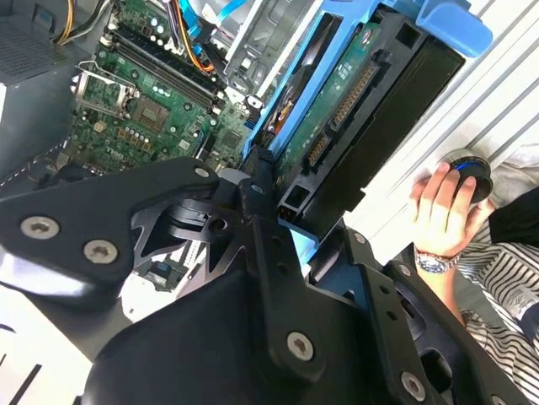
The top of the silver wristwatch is 53 mm above the table.
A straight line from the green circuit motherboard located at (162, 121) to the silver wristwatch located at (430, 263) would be 459 mm long.
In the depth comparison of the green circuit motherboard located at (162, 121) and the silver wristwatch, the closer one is the green circuit motherboard.
